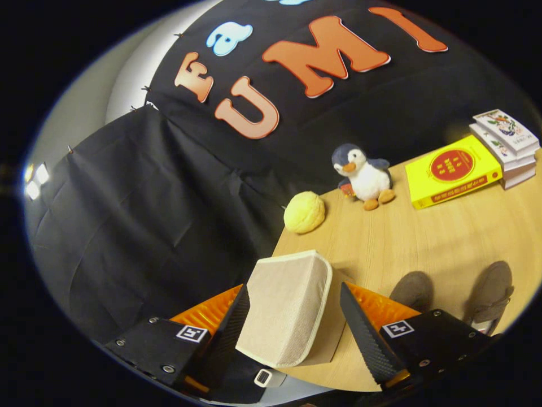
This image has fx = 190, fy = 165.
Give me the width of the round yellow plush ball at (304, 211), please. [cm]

15.1 cm

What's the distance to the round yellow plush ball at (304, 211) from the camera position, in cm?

Close to 64.0 cm.

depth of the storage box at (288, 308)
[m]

0.264 m, roughly.

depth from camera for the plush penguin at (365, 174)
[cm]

The depth is 51.0 cm.

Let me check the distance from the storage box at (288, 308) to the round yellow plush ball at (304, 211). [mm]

The distance is about 420 mm.

